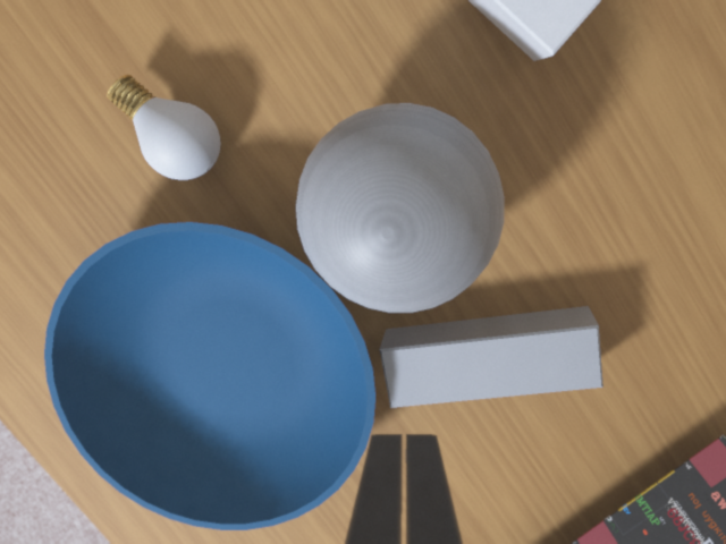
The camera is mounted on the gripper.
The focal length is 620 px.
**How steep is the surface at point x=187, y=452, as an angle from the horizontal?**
about 36°

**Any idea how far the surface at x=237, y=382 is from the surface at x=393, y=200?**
about 13 cm

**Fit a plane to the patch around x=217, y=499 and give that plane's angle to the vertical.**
about 35°

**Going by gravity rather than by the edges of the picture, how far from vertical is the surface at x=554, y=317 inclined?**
about 0°

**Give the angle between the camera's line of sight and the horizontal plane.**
about 71°

